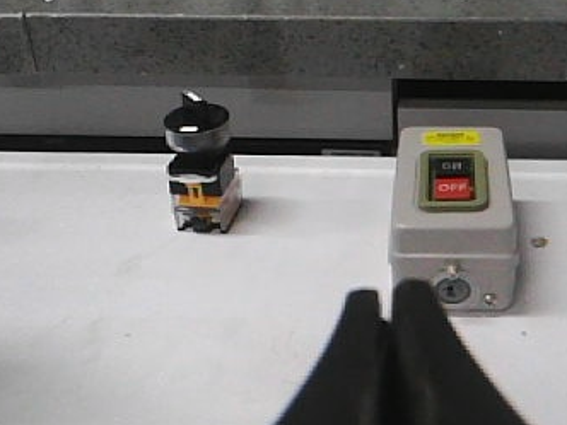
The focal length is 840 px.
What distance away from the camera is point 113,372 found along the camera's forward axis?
15.43 inches

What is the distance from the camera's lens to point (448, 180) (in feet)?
1.317

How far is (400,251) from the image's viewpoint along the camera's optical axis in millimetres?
384

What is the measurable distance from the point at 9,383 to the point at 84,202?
149 mm

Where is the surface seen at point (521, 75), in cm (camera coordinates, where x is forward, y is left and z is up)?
(47.7, -13.9, 7.9)

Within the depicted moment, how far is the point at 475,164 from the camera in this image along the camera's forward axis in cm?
41.2

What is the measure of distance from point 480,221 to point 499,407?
0.300 metres

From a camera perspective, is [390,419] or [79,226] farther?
[79,226]

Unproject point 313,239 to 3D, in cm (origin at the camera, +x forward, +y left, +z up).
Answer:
(46.4, -1.6, -1.5)

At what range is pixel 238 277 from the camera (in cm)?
44.1

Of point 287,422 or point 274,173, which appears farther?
point 274,173

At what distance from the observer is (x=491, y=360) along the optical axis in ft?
1.213

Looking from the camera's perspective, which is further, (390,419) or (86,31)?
(86,31)

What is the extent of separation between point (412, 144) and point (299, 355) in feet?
0.418

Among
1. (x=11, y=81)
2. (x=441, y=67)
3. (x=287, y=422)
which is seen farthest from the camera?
(x=11, y=81)

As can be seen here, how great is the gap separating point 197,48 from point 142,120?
3.00 inches

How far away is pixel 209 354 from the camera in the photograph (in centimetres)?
39.5

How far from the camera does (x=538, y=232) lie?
1.470 ft

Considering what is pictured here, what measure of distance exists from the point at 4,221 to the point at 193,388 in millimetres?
190

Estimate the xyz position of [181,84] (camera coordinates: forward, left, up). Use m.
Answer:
(0.537, 0.064, 0.081)

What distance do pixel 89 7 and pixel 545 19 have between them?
0.910 ft

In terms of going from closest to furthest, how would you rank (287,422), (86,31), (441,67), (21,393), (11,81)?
(287,422) < (21,393) < (441,67) < (86,31) < (11,81)

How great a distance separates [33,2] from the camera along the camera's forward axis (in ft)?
1.776
